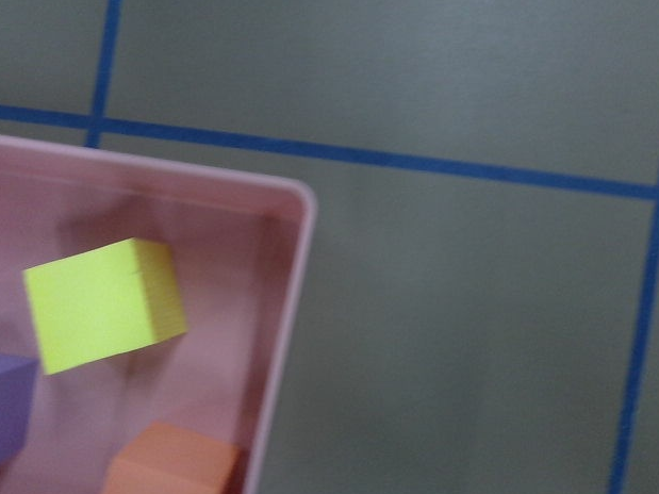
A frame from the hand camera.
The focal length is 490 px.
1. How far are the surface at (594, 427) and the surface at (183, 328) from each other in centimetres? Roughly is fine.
about 29 cm
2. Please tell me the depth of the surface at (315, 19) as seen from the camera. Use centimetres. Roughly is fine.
about 34 cm
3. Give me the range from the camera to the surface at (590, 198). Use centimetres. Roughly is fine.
about 33 cm
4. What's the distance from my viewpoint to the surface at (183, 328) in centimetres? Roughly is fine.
about 33 cm
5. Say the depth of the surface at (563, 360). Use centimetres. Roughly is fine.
about 33 cm
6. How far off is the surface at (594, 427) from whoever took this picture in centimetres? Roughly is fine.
about 33 cm
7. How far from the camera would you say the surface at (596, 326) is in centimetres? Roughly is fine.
about 33 cm
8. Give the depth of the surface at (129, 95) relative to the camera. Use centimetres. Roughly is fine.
about 34 cm
